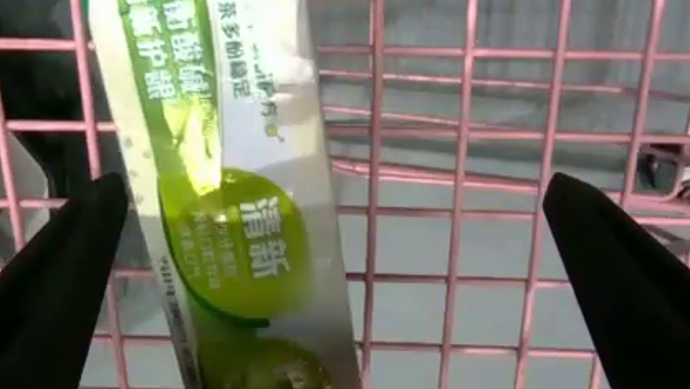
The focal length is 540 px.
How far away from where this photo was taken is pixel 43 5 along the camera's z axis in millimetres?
716

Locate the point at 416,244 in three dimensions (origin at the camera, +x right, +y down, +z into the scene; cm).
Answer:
(9.7, 7.2, 77.7)

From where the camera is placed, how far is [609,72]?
0.74 metres

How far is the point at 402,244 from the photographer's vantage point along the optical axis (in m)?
0.78

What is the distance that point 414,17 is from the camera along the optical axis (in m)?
0.71

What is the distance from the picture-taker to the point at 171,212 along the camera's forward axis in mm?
107

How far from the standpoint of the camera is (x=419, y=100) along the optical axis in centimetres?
72.7

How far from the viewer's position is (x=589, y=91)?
0.74m

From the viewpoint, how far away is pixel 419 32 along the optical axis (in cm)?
71.9

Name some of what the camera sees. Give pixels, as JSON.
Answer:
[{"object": "toothpaste box", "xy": [230, 220]}]

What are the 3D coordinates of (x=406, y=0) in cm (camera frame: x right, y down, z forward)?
(7.4, -24.5, 70.7)
